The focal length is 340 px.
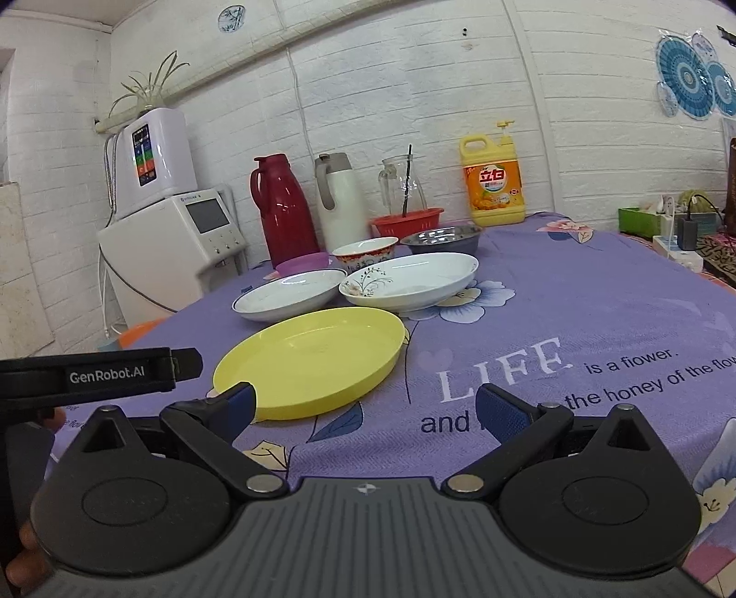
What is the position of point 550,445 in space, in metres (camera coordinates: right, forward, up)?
(0.045, 0.070, -0.035)

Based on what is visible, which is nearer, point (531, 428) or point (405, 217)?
point (531, 428)

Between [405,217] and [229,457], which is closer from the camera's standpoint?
[229,457]

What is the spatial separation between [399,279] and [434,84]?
2.185ft

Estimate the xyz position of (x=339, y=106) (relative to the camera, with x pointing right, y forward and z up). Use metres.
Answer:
(-0.081, 0.868, 0.551)

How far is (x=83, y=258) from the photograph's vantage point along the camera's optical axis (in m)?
0.87

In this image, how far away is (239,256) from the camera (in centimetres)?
106.2

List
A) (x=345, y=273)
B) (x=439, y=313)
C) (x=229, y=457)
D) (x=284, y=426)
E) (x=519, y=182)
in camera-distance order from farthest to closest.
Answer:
1. (x=519, y=182)
2. (x=345, y=273)
3. (x=439, y=313)
4. (x=284, y=426)
5. (x=229, y=457)

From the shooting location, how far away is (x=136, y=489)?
0.147ft

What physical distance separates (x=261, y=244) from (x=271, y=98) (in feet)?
1.53

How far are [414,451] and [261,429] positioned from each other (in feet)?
0.38

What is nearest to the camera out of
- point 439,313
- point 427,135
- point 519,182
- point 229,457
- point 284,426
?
point 229,457

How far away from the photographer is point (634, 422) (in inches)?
2.60

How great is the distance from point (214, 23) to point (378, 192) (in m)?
0.86

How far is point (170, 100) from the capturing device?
0.88 metres

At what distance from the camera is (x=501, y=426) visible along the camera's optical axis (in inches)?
4.10

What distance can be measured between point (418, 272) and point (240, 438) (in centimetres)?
34.0

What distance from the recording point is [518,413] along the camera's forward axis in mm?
93

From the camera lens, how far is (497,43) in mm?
722

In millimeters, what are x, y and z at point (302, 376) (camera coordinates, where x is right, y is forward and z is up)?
(-57, 293, -67)

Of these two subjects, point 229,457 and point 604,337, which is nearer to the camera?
point 229,457

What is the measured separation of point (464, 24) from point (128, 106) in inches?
44.95

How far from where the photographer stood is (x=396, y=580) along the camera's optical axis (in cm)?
3.5
